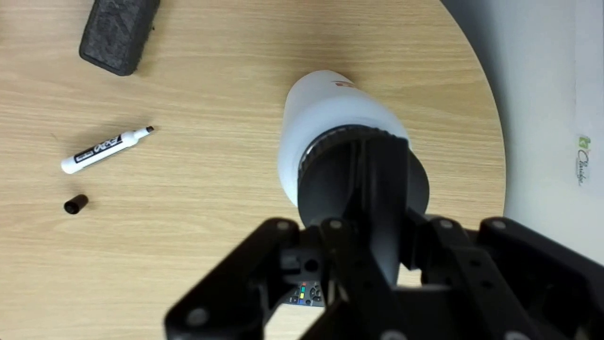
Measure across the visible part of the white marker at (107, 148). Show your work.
Real size ≈ 12.1 cm
Edge pixels: (62, 169), (153, 128)
Apparent size = sqrt((153 - 62)^2 + (169 - 128)^2) = 100 px
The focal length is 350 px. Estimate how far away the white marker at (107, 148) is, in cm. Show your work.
Distance = focal length * real size / apparent size = 350 * 12.1 / 100 = 42.4 cm
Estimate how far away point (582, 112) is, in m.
0.292
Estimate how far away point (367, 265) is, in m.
0.097
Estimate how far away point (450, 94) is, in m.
0.416
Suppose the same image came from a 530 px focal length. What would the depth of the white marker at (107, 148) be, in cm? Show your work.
Distance = focal length * real size / apparent size = 530 * 12.1 / 100 = 64.1 cm
